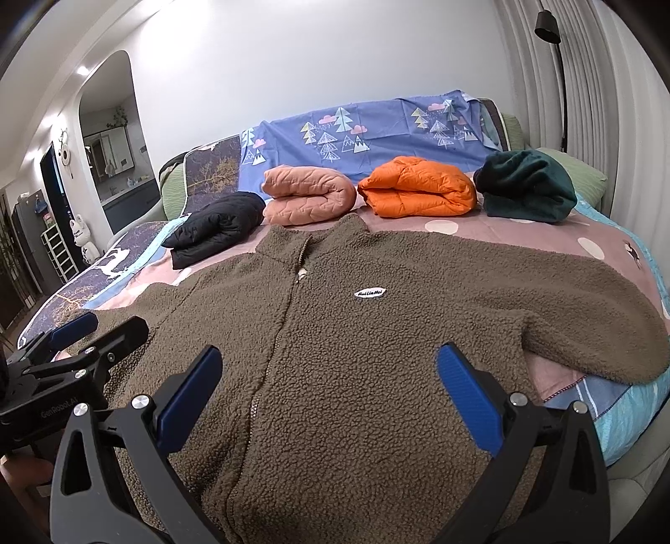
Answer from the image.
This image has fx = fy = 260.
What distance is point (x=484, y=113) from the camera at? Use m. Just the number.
0.942
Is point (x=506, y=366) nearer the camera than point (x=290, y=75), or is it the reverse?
point (x=506, y=366)
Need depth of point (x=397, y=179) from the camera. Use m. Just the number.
0.461
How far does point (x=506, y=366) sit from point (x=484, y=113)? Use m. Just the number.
1.350
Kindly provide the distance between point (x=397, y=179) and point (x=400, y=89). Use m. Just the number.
1.024
